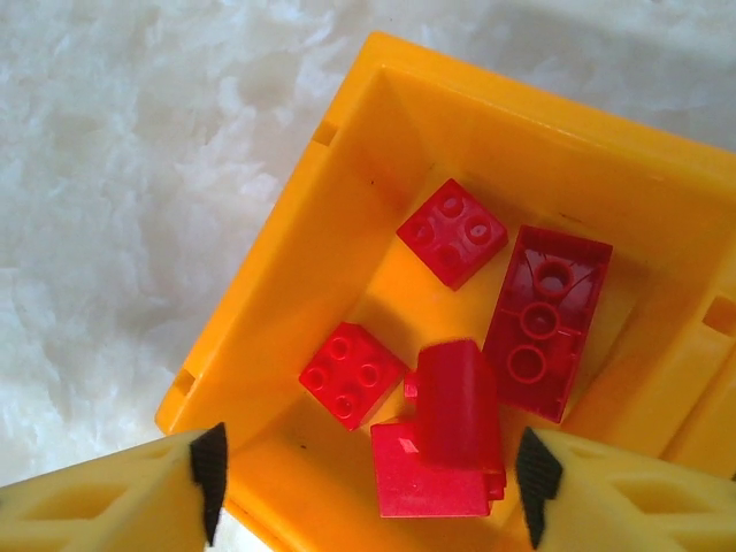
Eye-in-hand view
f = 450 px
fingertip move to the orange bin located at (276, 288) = 3.0 centimetres to the left, 0.6 centimetres up, 6.3 centimetres forward
